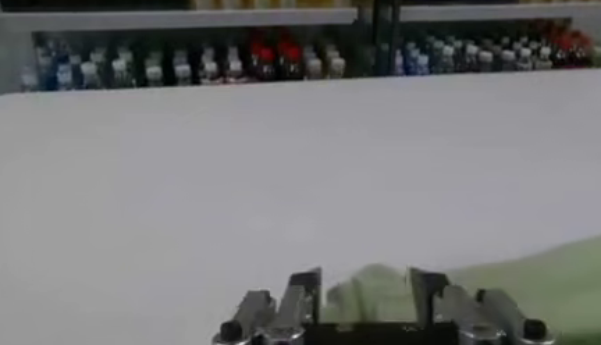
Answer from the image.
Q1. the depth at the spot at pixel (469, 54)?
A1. 137.7 centimetres

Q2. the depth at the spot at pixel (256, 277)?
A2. 29.8 centimetres

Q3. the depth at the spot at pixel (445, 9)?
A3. 126.9 centimetres

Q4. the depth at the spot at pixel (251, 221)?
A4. 34.5 centimetres

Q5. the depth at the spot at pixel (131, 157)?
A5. 41.9 centimetres

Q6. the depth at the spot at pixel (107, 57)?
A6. 128.6 centimetres

